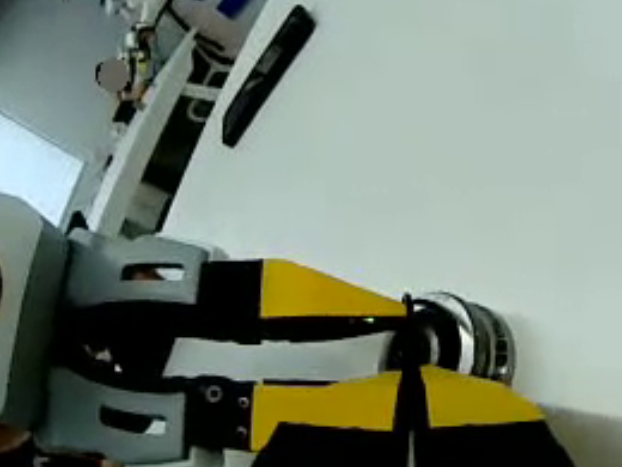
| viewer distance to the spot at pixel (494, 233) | 166 mm |
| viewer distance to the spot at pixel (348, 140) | 292 mm |
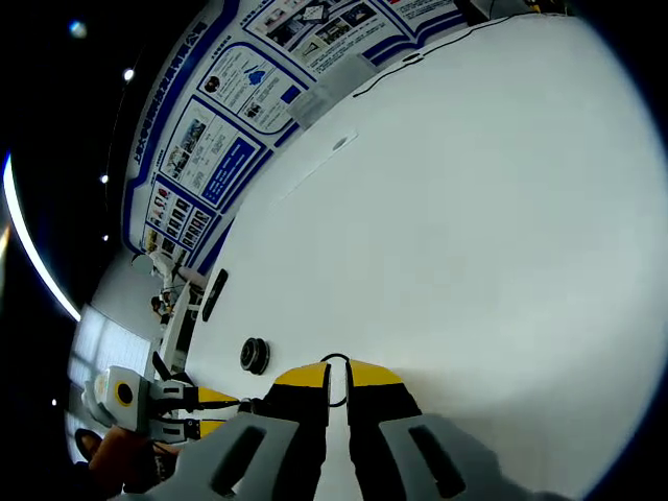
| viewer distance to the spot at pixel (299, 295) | 242 mm |
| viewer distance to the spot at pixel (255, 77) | 1359 mm |
